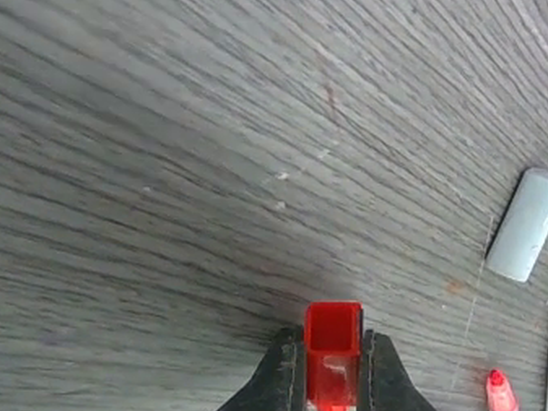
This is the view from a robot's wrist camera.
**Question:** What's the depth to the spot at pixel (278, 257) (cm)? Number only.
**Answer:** 13.3

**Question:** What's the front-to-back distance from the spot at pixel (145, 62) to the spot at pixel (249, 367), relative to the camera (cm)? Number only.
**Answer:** 4.6

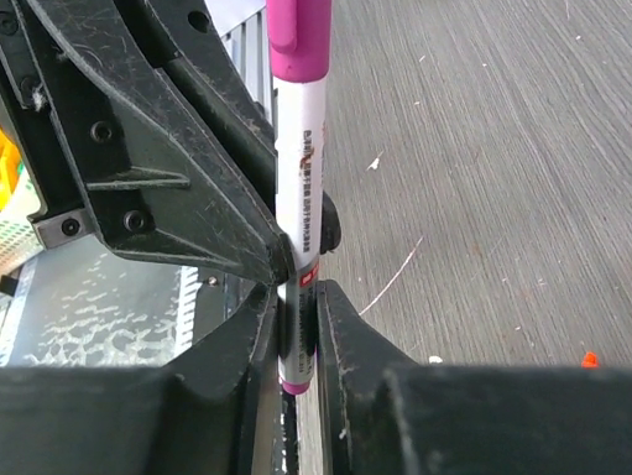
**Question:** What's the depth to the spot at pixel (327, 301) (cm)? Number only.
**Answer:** 11.9

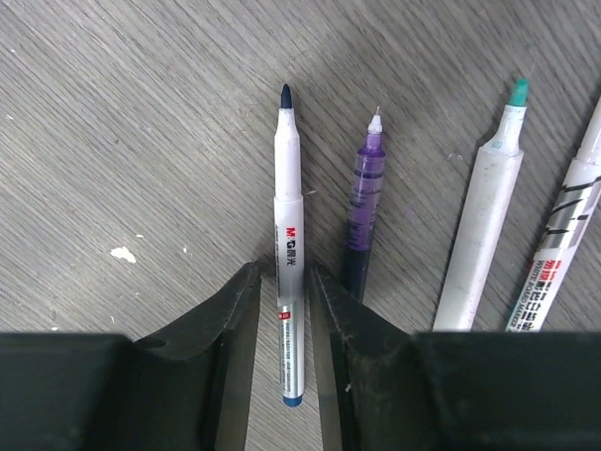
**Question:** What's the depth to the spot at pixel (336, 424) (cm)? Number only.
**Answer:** 7.1

